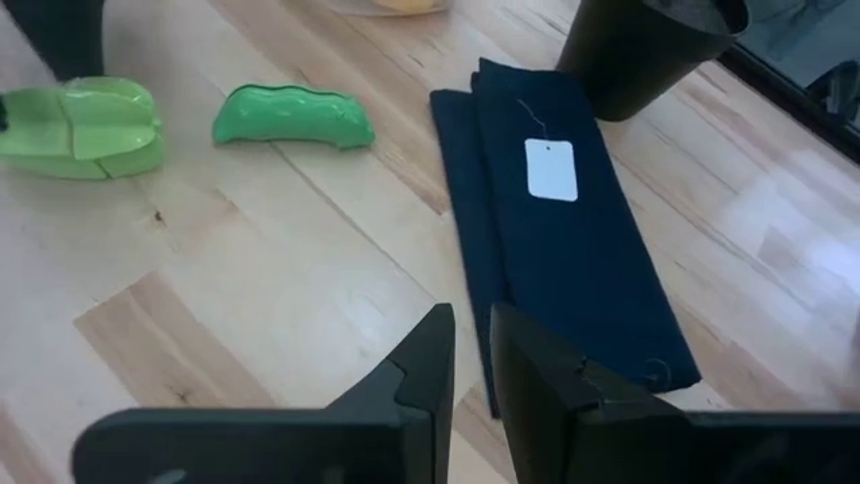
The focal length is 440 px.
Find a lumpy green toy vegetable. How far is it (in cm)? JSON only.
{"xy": [78, 127], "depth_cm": 20.0}
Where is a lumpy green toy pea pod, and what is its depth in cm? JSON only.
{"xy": [290, 112], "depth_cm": 25.2}
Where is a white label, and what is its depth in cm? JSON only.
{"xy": [551, 163], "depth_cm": 31.0}
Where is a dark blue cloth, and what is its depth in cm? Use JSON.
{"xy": [556, 260], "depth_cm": 27.2}
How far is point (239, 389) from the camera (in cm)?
20.0
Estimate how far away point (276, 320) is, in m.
0.218
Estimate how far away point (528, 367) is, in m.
0.075
